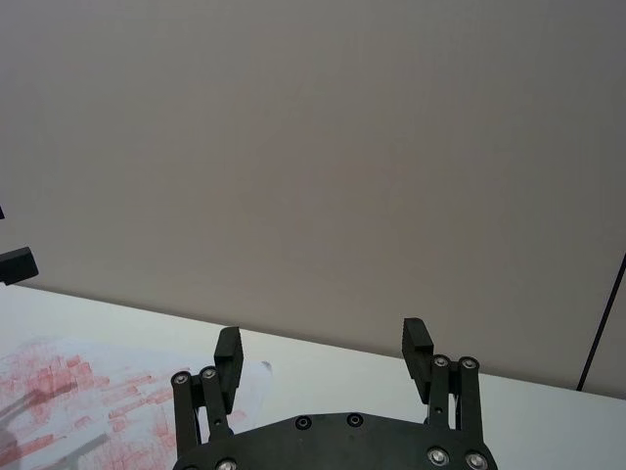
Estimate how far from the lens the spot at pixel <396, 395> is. roughly 37.3 cm
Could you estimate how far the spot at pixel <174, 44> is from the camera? roughly 36.4 cm
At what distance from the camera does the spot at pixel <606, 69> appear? roughly 27.5 cm
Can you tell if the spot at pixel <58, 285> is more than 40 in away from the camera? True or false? false
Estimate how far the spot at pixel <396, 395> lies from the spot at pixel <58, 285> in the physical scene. roughly 48.6 cm
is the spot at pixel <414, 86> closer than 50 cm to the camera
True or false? true
